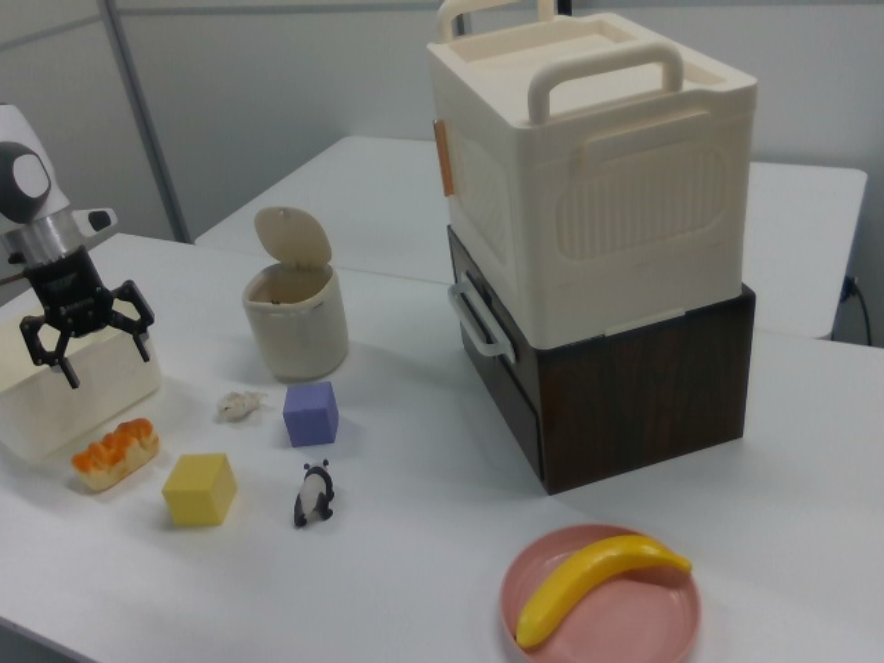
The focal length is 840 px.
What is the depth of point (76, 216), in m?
1.007
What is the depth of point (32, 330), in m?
1.030
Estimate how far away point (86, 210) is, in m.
1.025
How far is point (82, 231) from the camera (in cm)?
101.1
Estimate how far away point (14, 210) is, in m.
0.880
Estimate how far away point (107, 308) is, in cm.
104.9
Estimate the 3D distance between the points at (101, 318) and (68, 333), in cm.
4.3
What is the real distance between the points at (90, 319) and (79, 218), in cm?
12.6
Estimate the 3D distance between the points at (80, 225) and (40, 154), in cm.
9.2
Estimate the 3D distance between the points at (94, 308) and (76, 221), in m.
0.109
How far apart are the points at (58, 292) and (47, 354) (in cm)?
10.0
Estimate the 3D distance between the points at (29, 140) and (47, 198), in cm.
6.7
